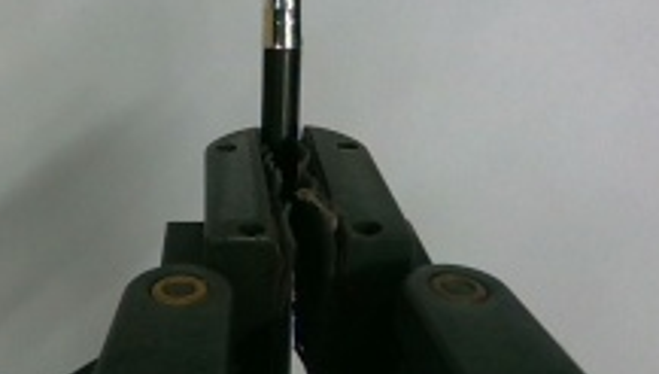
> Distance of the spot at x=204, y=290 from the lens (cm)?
I'd say 7.3 cm.
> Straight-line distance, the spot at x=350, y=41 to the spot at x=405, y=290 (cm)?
Roughly 10.7 cm.
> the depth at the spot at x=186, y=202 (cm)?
Maybe 16.2 cm.
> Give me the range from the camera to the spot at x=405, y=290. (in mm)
Roughly 77 mm from the viewpoint.
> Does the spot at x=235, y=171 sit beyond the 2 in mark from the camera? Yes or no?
yes
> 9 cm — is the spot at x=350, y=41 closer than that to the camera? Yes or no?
no
